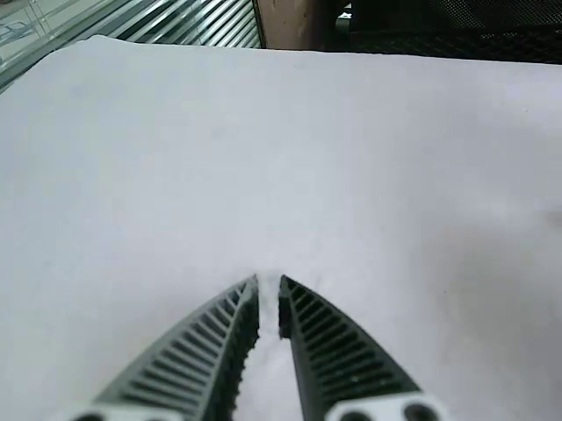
The camera sees pixel [519, 126] at a depth of 0.32 metres.
Comparing pixel [234, 80] and pixel [54, 39], the smaller distance from the camera belongs to pixel [234, 80].
As for pixel [104, 82] and pixel [218, 331], the farther away is pixel [104, 82].
